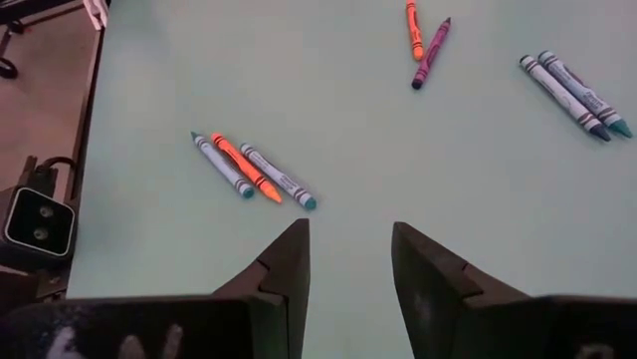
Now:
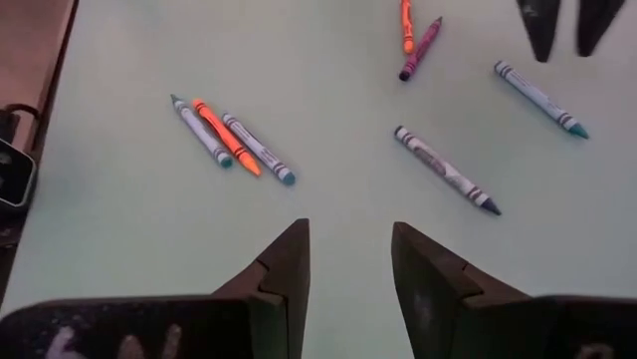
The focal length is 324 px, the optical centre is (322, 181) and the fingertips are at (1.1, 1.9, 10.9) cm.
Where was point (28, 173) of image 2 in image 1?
[69, 222]
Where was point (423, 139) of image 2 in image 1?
[440, 149]
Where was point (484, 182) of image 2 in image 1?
[505, 189]
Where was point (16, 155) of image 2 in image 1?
[57, 206]
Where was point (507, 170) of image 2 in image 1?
[530, 174]
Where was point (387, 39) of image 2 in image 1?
[396, 47]
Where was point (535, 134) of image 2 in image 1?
[561, 134]
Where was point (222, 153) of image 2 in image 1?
[243, 184]
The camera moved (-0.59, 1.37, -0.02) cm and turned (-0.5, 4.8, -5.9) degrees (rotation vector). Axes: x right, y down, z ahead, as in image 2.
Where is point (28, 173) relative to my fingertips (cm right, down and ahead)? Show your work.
Same point in image 1: (69, 222)
Lens distortion: small
Without the rotation = (69, 222) rotated by (0.5, -4.8, 5.9) degrees = (19, 192)
Shift in y = 192 − 173 = 19 px
Pixels from centre = 192 − 181 = 11 px
Depth = (focal length × move down − pixels from centre × move ahead) / shift = (324 × 1.37 − 11 × (-0.02)) / 19 = (443.88 − (-0.22)) / 19 = 444.1 / 19 = 23.4 cm
Right of the camera ≈ -21.6 cm
Down from the camera ≈ -0.6 cm
Offset = (right, down, depth) − fingertips = (-21.6, -0.6, 23.4) − (1.1, 1.9, 10.9) = (-22.7, -2.5, 12.5) cm
Between the fingers? no
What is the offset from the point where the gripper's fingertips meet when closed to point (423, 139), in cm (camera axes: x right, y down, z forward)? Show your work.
Same point in image 1: (440, 149)
Lens distortion: small
Without the rotation = (440, 149) rotated by (0.5, -4.8, 5.9) degrees = (413, 158)
Shift in y = 158 − 139 = 19 px
Pixels from centre = 158 − 181 = -23 px
Depth = (focal length × move down − pixels from centre × move ahead) / shift = (324 × 1.37 − (-23) × (-0.02)) / 19 = (443.88 − 0.46) / 19 = 443.42 / 19 = 23.3 cm
Right of the camera = (x − centre x) × depth / focal length = (423 − 322) × 23.3 / 324 = 7.3 cm
Down from the camera = (y − centre y) × depth / focal length = (139 − 181) × 23.3 / 324 = -3.0 cm
Offset = (right, down, depth) − fingertips = (7.3, -3.0, 23.3) − (1.1, 1.9, 10.9) = (6.2, -4.9, 12.4) cm
Between the fingers? no
